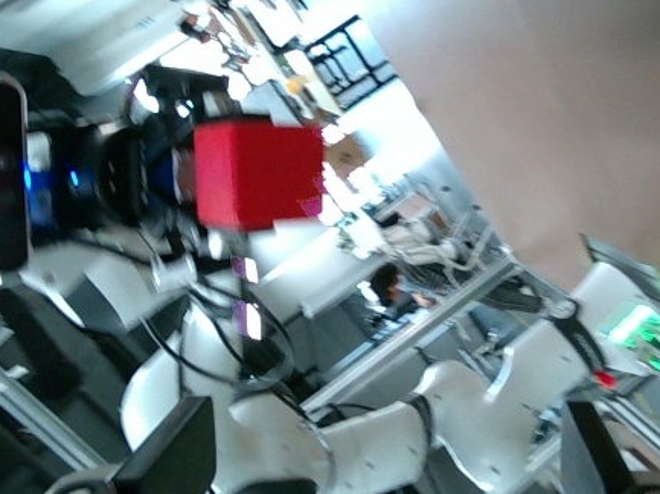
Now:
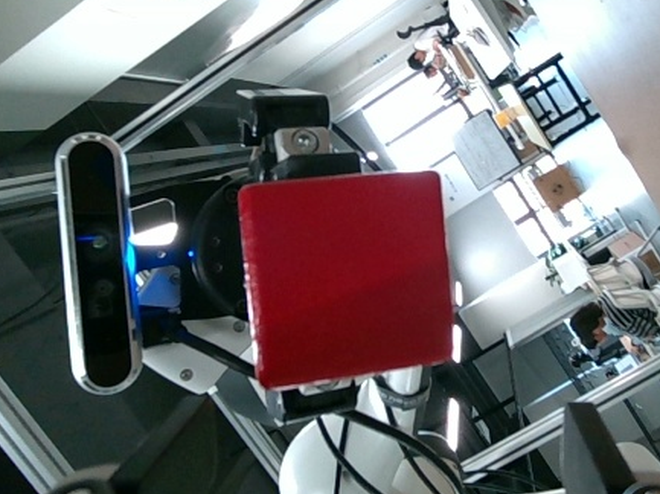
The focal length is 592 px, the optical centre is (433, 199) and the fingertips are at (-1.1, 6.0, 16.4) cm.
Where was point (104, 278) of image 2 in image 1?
[7, 188]
